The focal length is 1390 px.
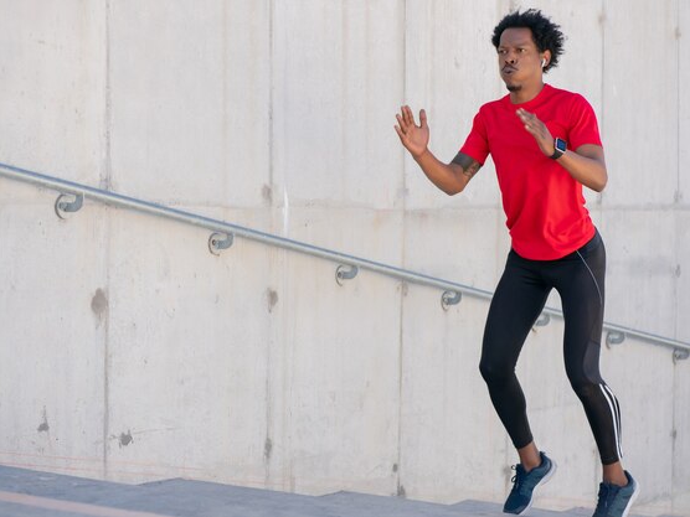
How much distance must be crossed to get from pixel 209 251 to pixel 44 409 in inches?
40.8

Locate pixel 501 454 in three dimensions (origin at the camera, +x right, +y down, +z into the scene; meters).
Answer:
(0.85, 1.07, 7.57)

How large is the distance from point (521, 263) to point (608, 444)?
0.66 metres

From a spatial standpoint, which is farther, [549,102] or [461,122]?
[461,122]

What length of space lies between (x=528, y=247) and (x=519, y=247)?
5cm

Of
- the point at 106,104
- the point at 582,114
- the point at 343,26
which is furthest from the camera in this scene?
the point at 343,26

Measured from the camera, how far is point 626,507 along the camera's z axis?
452 centimetres

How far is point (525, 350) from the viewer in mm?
7754

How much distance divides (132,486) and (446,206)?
3.14 metres

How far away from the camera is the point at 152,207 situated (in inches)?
206

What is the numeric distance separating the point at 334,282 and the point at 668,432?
12.2ft

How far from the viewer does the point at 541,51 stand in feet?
15.3

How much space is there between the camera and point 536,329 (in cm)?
784

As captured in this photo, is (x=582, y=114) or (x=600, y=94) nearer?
(x=582, y=114)

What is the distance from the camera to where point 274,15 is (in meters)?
6.03

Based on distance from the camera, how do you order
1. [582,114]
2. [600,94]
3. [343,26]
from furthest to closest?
[600,94]
[343,26]
[582,114]

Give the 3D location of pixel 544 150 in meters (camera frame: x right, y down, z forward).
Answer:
(0.60, -0.33, 4.20)

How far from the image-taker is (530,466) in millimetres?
4777

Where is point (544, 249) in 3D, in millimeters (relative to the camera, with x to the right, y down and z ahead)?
(649, -28, 4543)

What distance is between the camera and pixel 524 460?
189 inches

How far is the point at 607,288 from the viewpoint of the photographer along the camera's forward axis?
849cm

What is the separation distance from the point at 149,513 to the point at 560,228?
1.64 m
